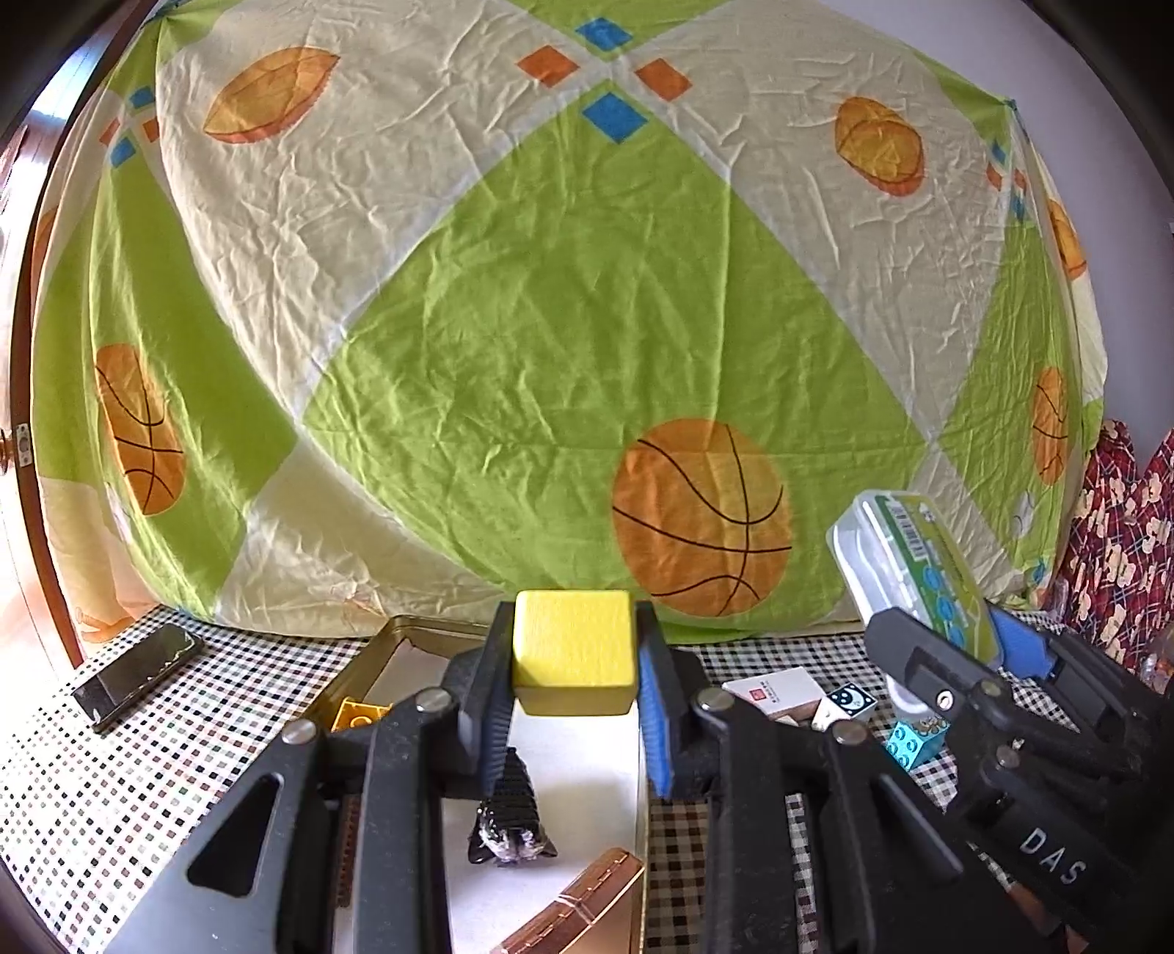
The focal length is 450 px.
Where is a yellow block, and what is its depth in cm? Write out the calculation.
Position in the image: (574, 650)
Edges: (513, 653), (635, 652)
Size in pixels = √((635 − 513)² + (653 − 652)²) = 122 px
Actual size ≈ 2.7 cm
Depth = focal length × actual size / size in pixels = 450 × 2.7 / 122 = 10.0 cm
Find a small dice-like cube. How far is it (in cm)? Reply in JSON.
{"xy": [852, 701], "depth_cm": 25.9}
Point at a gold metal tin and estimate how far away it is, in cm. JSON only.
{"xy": [416, 635], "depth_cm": 33.3}
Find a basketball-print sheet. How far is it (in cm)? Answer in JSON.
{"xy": [551, 331], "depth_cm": 27.5}
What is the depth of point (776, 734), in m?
0.066
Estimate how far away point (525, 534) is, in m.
0.318
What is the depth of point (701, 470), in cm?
31.2
